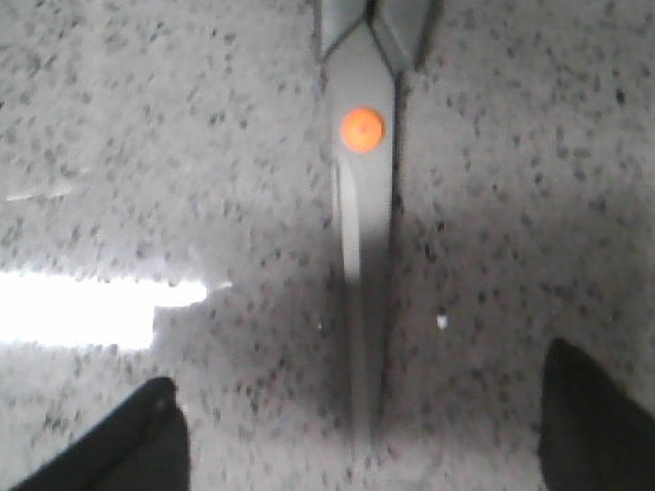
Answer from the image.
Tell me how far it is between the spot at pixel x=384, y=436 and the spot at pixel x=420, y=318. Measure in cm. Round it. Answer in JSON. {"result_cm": 3}
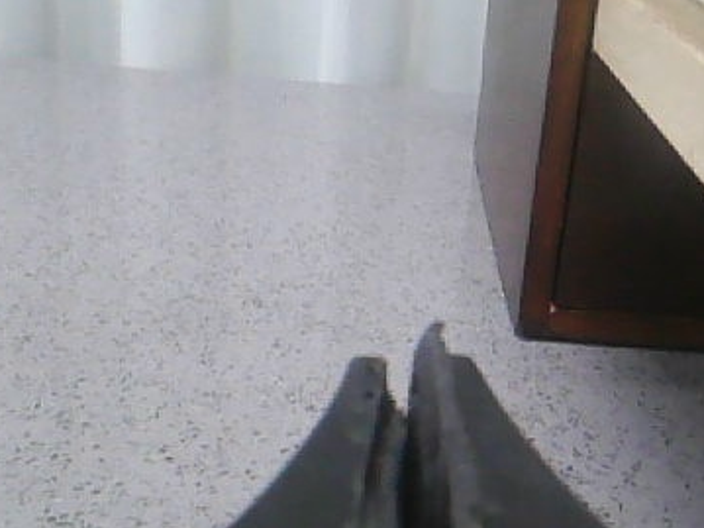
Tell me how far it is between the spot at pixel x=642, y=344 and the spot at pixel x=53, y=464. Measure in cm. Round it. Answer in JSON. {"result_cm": 21}
